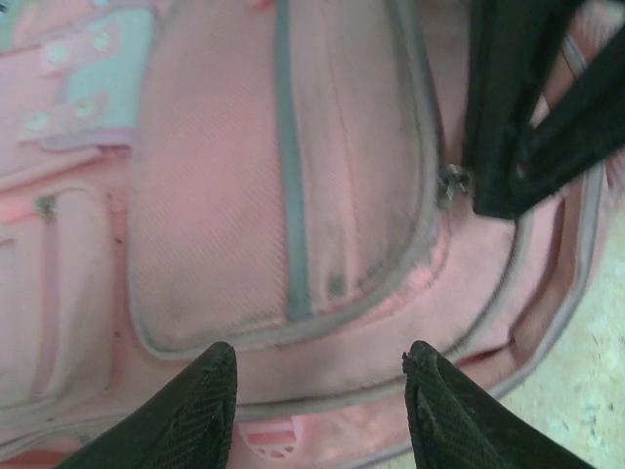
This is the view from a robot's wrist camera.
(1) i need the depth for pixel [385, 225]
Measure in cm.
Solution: 12.6 cm.
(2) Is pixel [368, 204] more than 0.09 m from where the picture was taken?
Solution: Yes.
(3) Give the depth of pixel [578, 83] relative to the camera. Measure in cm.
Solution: 9.7 cm.
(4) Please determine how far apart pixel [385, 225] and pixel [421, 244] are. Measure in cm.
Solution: 1.4 cm.
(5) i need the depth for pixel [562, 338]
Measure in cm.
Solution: 20.8 cm.
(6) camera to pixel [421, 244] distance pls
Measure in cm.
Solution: 12.0 cm.
